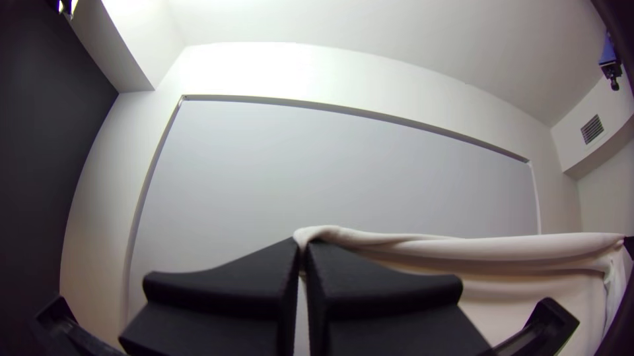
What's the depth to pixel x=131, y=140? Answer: 0.915 meters
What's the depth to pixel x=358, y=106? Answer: 0.892 meters
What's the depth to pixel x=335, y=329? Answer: 0.038 meters
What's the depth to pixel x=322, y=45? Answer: 1.041 meters
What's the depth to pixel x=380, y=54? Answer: 1.002 meters
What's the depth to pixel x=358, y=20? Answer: 0.868 meters
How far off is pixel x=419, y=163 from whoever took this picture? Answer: 0.794 meters
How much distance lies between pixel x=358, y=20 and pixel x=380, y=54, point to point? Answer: 0.221 meters
